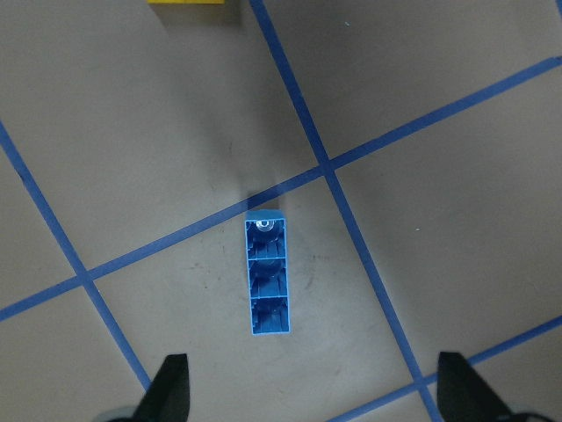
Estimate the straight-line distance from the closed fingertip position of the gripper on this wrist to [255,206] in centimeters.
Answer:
21.7

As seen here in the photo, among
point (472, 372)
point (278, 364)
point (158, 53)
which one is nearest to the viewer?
point (472, 372)

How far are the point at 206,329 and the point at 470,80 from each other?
0.326 meters

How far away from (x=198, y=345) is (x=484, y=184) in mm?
305

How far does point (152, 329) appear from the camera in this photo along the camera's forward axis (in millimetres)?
381

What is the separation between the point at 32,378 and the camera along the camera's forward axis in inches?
15.17

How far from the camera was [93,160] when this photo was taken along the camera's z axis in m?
0.349

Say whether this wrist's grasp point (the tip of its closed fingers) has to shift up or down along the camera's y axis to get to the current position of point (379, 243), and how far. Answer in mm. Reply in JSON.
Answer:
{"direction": "up", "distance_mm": 29}

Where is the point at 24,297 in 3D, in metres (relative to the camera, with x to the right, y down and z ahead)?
(-0.235, 0.077, 0.369)

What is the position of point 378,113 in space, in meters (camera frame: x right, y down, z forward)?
(0.083, -0.086, 0.355)

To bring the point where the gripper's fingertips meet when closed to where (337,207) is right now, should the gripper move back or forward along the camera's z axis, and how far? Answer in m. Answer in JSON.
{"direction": "forward", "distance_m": 0.209}

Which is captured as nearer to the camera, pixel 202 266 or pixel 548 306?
pixel 202 266

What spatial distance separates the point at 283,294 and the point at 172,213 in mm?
123

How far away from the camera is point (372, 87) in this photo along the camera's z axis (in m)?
0.350

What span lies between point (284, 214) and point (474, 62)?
211 millimetres

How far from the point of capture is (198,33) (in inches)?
13.16

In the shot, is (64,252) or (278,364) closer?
(64,252)

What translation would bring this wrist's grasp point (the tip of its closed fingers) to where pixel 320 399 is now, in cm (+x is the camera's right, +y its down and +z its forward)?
(2.4, 12.9, 24.6)

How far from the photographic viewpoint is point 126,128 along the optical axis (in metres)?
0.345

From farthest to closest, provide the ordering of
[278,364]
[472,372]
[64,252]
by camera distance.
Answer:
[278,364]
[64,252]
[472,372]

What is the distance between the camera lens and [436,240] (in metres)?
0.380

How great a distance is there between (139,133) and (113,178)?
4.6 centimetres

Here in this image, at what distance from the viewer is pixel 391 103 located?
354mm

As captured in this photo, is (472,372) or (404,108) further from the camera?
(404,108)

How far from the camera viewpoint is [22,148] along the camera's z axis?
0.344m

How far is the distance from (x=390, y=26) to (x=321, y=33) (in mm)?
58

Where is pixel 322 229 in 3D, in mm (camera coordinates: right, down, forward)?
(36, 16, 372)
